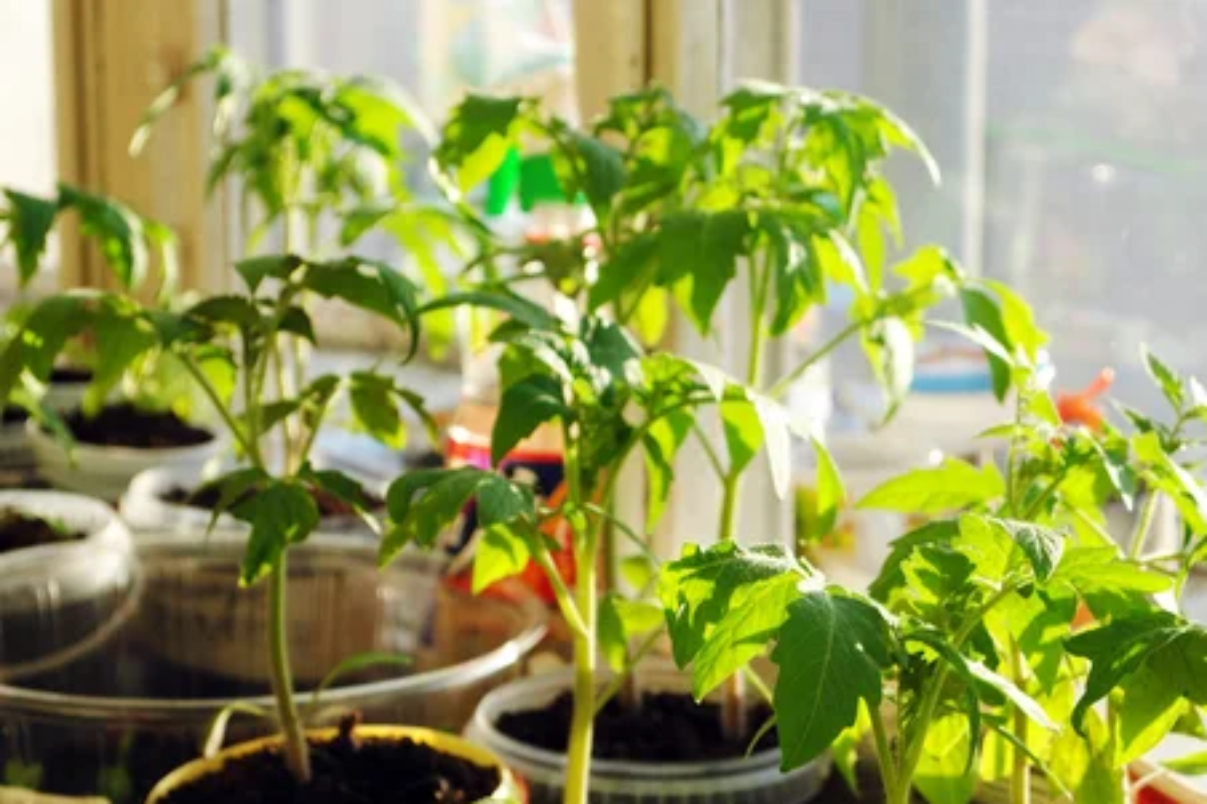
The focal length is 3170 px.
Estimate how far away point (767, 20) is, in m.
1.376
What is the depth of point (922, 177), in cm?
141.9
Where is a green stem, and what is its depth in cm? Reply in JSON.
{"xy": [580, 711], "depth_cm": 106.6}
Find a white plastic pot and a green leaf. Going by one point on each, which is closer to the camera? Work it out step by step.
White plastic pot: pixel (655, 781), depth ~ 116.6 cm
Green leaf: pixel (826, 671), depth ~ 81.0 cm
Depths: 81.0 < 116.6
Closer: green leaf
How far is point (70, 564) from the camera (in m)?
1.331
